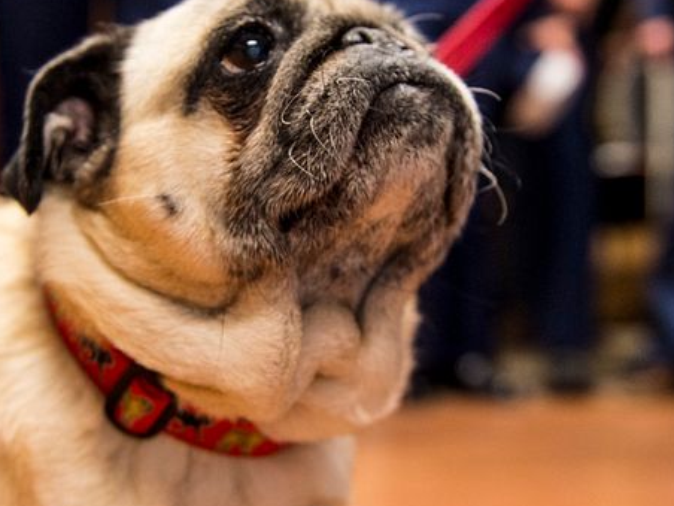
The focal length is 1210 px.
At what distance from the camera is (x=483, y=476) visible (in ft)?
9.60

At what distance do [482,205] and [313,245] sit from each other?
1.79m

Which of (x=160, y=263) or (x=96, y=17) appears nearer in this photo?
(x=160, y=263)

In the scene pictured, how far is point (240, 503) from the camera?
112 cm

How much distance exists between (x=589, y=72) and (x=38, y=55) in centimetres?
286

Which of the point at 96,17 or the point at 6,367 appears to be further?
the point at 96,17

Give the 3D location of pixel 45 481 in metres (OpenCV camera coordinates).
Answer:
(-0.25, 0.20, 1.05)

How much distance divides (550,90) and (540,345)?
1.06m

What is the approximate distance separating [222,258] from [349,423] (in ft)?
0.66

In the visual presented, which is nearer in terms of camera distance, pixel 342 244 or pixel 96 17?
pixel 342 244

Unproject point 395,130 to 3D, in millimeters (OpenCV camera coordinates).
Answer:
(50, -104, 1030)

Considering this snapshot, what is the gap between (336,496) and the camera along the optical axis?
1.19m

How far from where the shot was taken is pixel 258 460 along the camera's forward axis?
115 centimetres

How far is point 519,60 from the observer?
12.5ft

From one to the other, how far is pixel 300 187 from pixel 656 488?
2.07 m

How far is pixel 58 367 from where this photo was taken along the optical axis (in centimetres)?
111

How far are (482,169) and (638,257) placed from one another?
4684 millimetres

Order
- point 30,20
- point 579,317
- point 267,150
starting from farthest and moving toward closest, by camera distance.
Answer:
point 579,317 → point 30,20 → point 267,150

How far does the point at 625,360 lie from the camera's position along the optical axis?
15.1 feet

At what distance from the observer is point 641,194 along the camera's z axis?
567cm

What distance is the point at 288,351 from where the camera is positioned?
3.47ft

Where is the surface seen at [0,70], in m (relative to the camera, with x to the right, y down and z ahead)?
(-0.61, -0.33, 2.14)

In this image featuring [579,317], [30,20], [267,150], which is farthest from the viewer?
[579,317]
